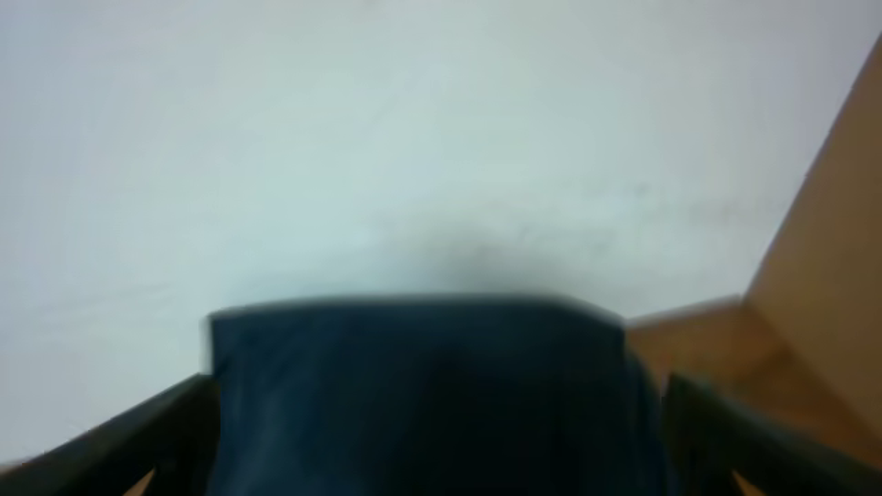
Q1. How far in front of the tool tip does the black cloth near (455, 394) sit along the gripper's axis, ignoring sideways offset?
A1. 15.7 cm in the pointing direction.

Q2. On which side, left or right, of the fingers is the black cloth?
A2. Pretty sure it's right.

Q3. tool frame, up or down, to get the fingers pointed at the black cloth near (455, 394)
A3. It's down.

